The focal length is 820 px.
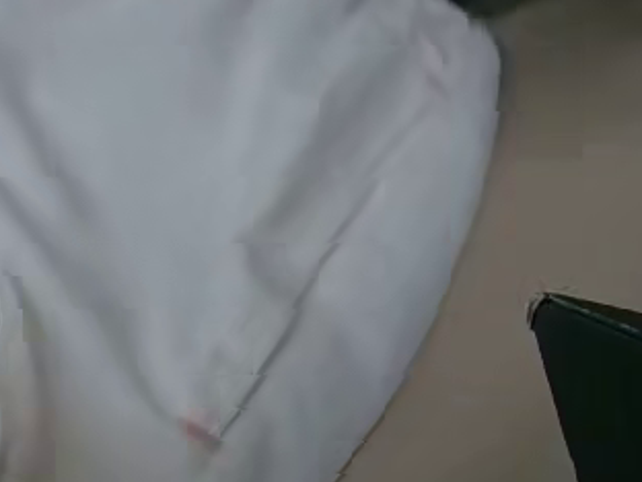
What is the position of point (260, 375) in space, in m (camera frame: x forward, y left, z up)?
(0.201, 0.015, -0.034)

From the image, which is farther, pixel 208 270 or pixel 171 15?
pixel 171 15

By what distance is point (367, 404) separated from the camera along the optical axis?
0.650 ft

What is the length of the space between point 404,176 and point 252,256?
50 millimetres

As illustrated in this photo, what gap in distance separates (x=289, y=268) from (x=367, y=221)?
2.6 centimetres

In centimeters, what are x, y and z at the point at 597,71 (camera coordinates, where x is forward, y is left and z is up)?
(26.1, -8.2, 5.1)

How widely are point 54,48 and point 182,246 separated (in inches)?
4.12

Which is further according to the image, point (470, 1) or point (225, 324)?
point (470, 1)

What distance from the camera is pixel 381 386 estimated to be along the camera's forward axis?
0.201 metres

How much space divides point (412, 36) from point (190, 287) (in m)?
0.112

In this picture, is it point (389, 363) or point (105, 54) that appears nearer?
point (389, 363)

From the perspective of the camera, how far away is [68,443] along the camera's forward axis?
19.0 cm

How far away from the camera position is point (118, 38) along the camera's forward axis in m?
0.280

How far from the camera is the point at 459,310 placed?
0.702ft

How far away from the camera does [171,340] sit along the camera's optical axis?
0.205 m

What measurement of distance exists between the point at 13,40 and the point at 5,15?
0.017 m

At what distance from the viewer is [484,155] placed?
9.48 inches

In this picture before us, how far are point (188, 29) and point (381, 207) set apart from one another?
101 mm

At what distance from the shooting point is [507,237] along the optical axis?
22.6cm

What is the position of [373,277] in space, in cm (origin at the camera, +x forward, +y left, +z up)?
(21.9, -1.3, -1.0)

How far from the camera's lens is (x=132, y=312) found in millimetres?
210
